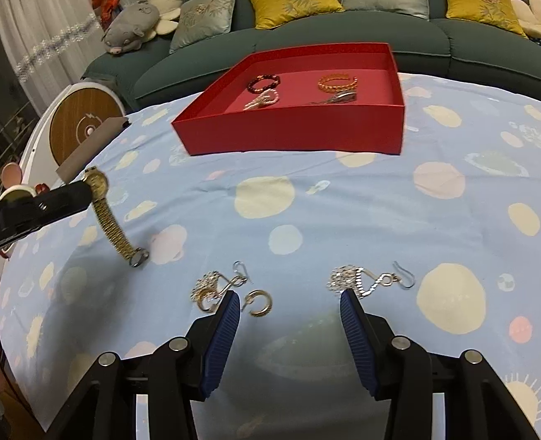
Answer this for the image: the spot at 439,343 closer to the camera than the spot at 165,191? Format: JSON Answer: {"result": true}
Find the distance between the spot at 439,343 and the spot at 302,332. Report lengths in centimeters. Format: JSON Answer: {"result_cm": 8.0}
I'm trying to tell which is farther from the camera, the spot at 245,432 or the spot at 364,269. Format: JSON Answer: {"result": "spot at 364,269"}
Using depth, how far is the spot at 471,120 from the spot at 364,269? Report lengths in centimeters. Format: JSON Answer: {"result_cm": 23.4}
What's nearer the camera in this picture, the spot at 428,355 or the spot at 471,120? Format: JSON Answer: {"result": "spot at 428,355"}
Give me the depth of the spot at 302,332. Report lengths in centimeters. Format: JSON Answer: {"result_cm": 13.6}
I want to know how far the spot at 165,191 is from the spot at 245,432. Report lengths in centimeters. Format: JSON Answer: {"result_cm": 24.2}
